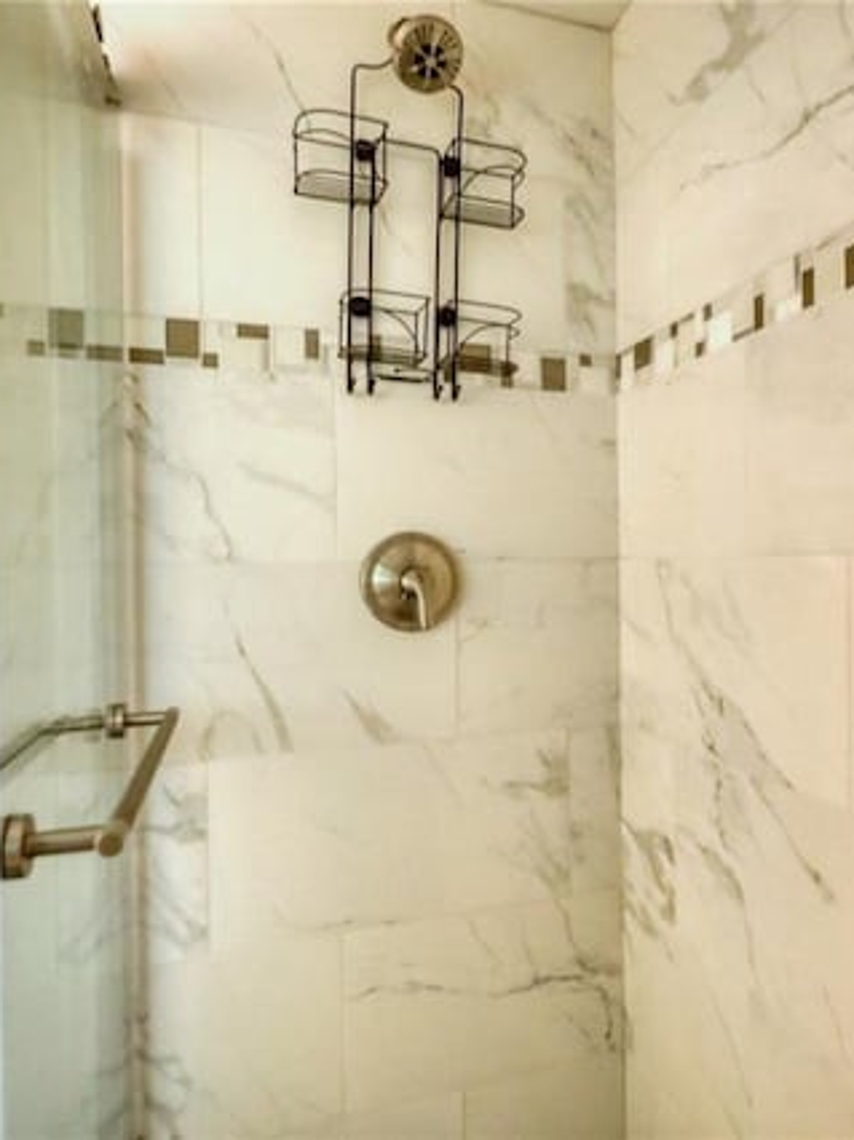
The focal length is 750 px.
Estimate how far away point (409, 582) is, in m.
1.306
